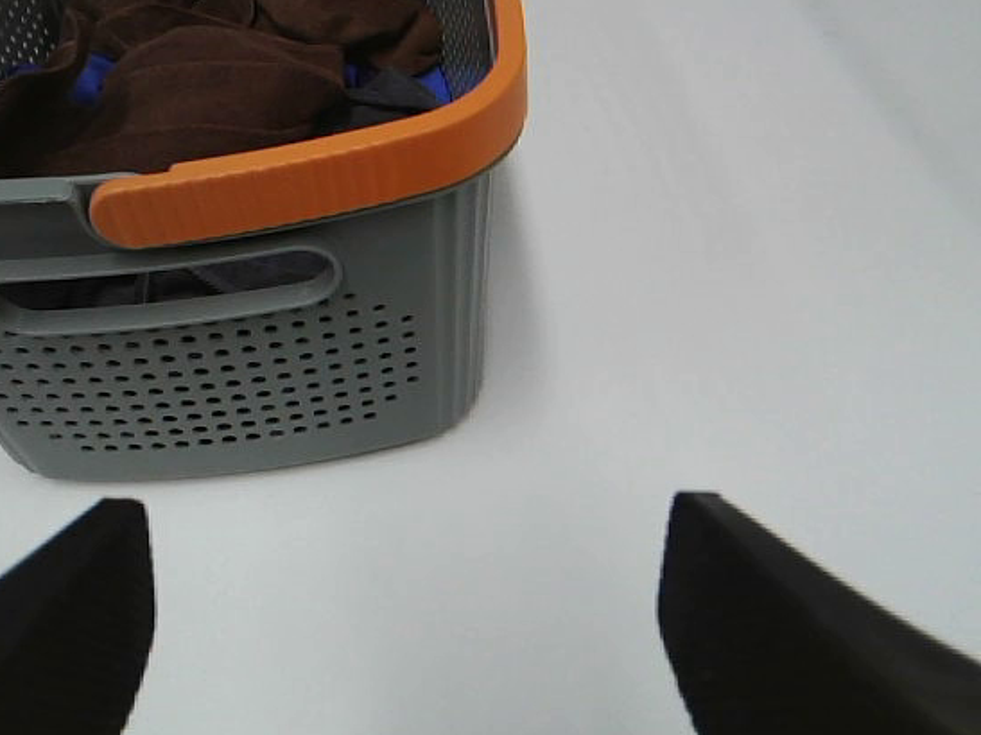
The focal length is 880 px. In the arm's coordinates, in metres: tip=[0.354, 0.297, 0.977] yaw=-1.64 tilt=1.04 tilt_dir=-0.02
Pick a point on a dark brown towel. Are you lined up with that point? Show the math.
Dark brown towel: at (219, 70)
Where the gripper would land if lowered vertically: below the image
Offset right in the image ≈ -0.092 m
Offset up in the image ≈ 0.297 m
Image right, in the arm's axes = (cos(yaw), sin(yaw)) = (cos(-1.64), sin(-1.64)) = (-0.069, -0.998)
Image up, in the arm's axes = (-sin(yaw), cos(yaw)) = (0.998, -0.069)
Move = offset right * image right + offset up * image up = -0.092 * (-0.069, -0.998) + 0.297 * (0.998, -0.069) = (0.303, 0.071) m
New position = tip + move = (0.354, 0.297) + (0.303, 0.071) = (0.657, 0.368) m
Length of the move = sqrt(0.303^2 + 0.071^2) = 0.311 m
Lined up (within 0.02 m)? 0.311 >= 0.02, so no
